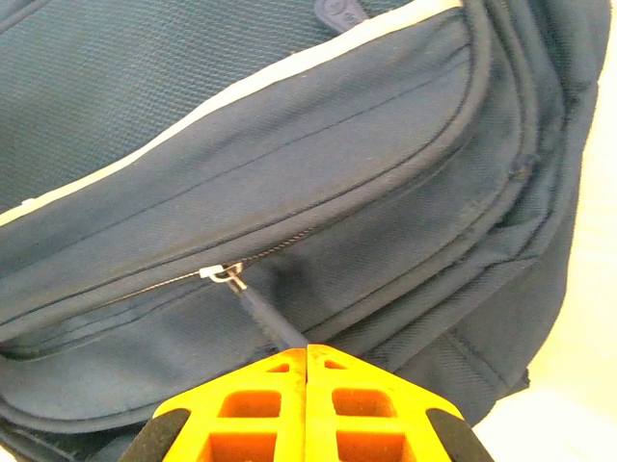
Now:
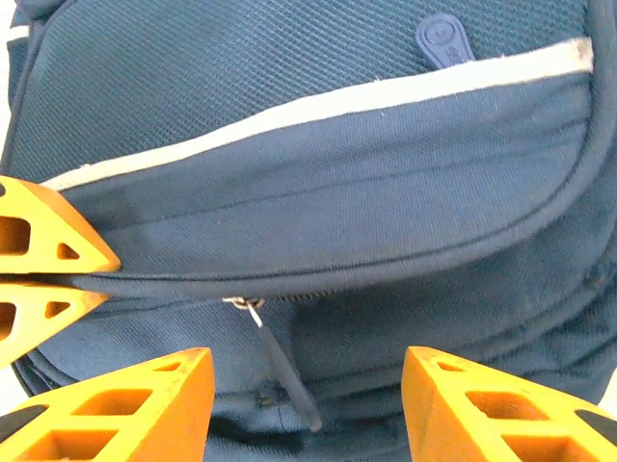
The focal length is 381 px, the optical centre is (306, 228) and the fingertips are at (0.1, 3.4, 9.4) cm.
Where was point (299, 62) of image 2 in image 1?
[221, 58]
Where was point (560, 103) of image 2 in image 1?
[445, 35]
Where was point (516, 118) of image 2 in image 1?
[414, 56]
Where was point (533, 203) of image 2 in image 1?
[445, 118]
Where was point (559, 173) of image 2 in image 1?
[459, 91]
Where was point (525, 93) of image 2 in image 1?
[416, 34]
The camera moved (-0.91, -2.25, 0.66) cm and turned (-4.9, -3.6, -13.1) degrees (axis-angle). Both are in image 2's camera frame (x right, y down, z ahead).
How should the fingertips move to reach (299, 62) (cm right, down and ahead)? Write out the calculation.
Same point in image 1: (221, 58)
Lens distortion: small
Corrected for the turn = (221, 58) rotated by (4.9, 3.6, 13.1) degrees = (288, 6)
Parallax in y = 6 − 62 = -56 px
Pixels from centre = 6 − 228 = -222 px
Depth = (focal length × move down − pixels from centre × move ahead) ÷ parallax = (381 × (-2.25) − (-222) × 0.66) ÷ (-56) = (-857.25 − (-146.52)) ÷ (-56) = -710.73 ÷ (-56) = 12.7 cm
Right of the camera = (x − centre x) × depth ÷ focal length = (299 − 306) × 12.7 ÷ 381 = -0.2 cm
Down from the camera = (y − centre y) × depth ÷ focal length = (62 − 228) × 12.7 ÷ 381 = -5.5 cm
Offset = (right, down, depth) − fingertips = (-0.2, -5.5, 12.7) − (0.1, 3.4, 9.4) = (-0.3, -8.9, 3.3) cm
If I closed now, would that point be between the fingertips? no
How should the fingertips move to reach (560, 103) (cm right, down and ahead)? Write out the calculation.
Same point in image 1: (445, 35)
Lens distortion: small
Corrected for the turn = (445, 35) rotated by (4.9, 3.6, 13.1) degrees = (527, 29)
Parallax in y = 29 − 103 = -74 px
Pixels from centre = 29 − 228 = -199 px
Depth = (focal length × move down − pixels from centre × move ahead) ÷ parallax = (381 × (-2.25) − (-199) × 0.66) ÷ (-74) = (-857.25 − (-131.34)) ÷ (-74) = -725.91 ÷ (-74) = 9.8 cm
Right of the camera = (x − centre x) × depth ÷ focal length = (560 − 306) × 9.8 ÷ 381 = 6.5 cm
Down from the camera = (y − centre y) × depth ÷ focal length = (103 − 228) × 9.8 ÷ 381 = -3.2 cm
Offset = (right, down, depth) − fingertips = (6.5, -3.2, 9.8) − (0.1, 3.4, 9.4) = (6.4, -6.6, 0.4) cm
If I closed now, would that point be between the fingertips? no
